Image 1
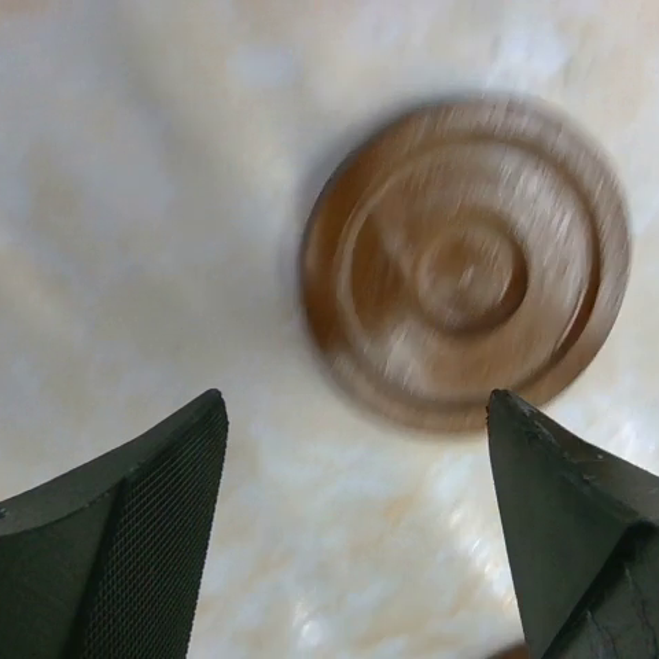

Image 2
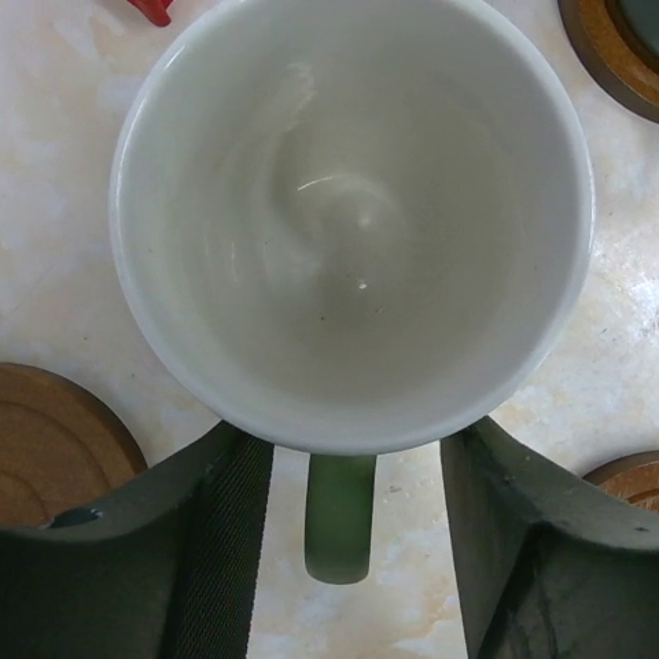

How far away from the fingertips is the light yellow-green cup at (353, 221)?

around 46mm

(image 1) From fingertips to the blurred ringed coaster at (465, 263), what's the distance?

around 67mm

